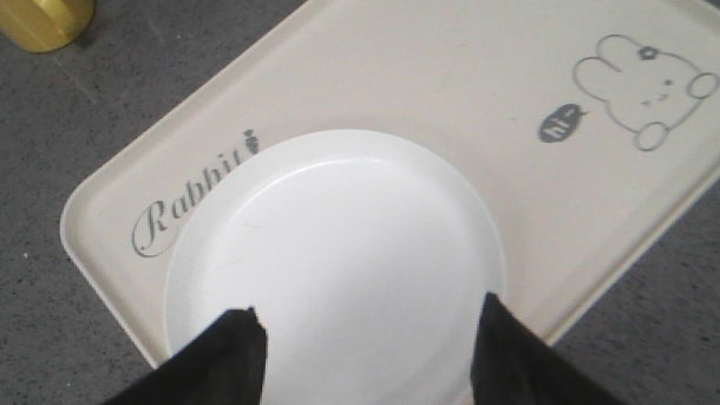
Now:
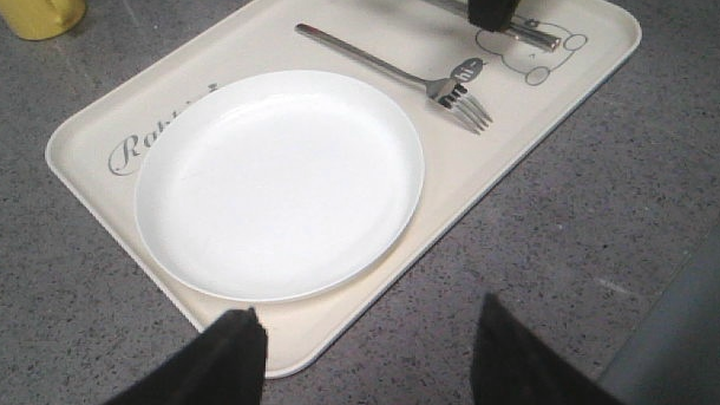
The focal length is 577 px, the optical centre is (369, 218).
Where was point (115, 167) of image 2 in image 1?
[139, 244]
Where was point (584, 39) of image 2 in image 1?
[716, 82]
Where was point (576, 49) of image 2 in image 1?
[704, 96]
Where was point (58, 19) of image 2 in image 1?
[61, 32]
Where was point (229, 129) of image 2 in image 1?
[269, 200]
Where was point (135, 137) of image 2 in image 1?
[161, 204]
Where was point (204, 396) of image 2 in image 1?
on the gripper
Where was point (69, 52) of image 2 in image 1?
[78, 72]
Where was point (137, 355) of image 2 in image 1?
out of view
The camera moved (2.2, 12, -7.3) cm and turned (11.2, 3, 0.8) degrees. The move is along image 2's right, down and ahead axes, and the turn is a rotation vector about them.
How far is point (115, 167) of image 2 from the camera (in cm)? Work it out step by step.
Match in image 1: (139, 244)
Lens distortion: small
With the camera's turn undone = (139, 244) rotated by (-11.2, -3, -0.8) degrees = (97, 365)
Parallax in y = 365 - 167 = 198 px
Pixels from centre = 365 - 218 = 147 px
Depth = (focal length × move down - pixels from centre × move ahead) / parallax = (577 × 12 - 147 × (-7.3)) / 198 = (6924 - (-1073.1)) / 198 = 7997.1 / 198 = 40.4 cm
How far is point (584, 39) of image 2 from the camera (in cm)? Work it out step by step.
Match in image 1: (716, 82)
Lens distortion: small
With the camera's turn undone = (716, 82) rotated by (-11.2, -3, -0.8) degrees = (667, 195)
Parallax in y = 195 - 39 = 156 px
Pixels from centre = 195 - 218 = -23 px
Depth = (focal length × move down - pixels from centre × move ahead) / parallax = (577 × 12 - (-23) × (-7.3)) / 156 = (6924 - 167.9) / 156 = 6756.1 / 156 = 43.3 cm
